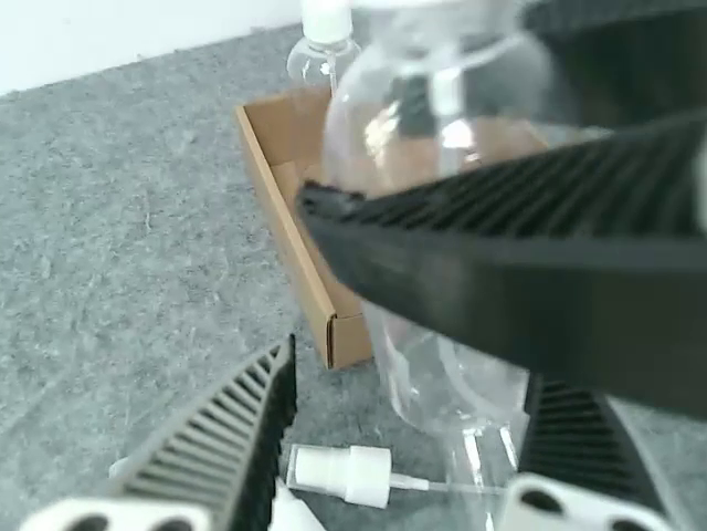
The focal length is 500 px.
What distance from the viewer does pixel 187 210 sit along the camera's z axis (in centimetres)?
31.7

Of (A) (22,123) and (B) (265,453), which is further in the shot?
(A) (22,123)

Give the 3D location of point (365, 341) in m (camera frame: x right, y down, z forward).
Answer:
(0.006, 0.035, 0.234)

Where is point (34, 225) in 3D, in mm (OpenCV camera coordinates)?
(-196, -26, 311)

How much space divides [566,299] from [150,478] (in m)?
0.069

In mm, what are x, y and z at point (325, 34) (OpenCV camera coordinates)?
(-12, -108, 233)

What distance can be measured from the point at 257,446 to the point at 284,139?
0.863 ft

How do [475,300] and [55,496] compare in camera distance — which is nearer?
[475,300]

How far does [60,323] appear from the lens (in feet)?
0.882

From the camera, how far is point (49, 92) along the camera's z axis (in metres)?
0.392

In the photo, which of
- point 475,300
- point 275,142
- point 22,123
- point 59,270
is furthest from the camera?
point 22,123

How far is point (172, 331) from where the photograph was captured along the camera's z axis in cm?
26.6

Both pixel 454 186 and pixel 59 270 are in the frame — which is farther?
pixel 59 270

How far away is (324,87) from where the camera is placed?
0.254 metres

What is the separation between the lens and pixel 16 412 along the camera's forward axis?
0.787 feet

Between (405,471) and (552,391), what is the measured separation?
0.472 ft

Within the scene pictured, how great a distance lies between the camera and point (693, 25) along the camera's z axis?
0.068 meters

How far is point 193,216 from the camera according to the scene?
0.315 meters

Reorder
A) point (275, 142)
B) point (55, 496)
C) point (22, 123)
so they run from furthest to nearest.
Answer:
point (22, 123), point (275, 142), point (55, 496)

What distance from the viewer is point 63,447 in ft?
0.754

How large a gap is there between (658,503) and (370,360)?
0.613 feet

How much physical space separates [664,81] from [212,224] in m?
0.272

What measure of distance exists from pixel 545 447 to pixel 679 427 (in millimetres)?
196
